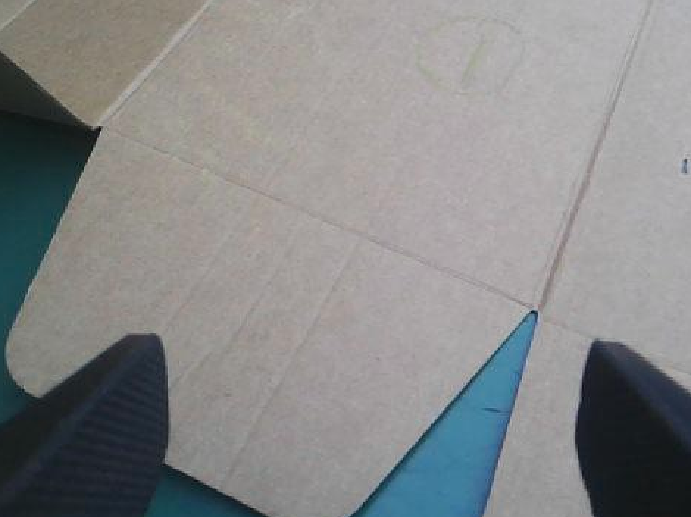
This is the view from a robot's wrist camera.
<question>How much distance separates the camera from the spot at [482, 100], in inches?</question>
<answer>12.0</answer>
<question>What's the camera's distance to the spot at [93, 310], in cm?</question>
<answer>26.0</answer>
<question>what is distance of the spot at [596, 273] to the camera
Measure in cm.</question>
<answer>25.8</answer>
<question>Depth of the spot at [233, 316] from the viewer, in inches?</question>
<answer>10.1</answer>
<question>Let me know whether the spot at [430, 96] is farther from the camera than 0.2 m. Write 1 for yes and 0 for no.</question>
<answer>1</answer>
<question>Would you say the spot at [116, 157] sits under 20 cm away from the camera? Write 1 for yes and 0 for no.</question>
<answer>0</answer>
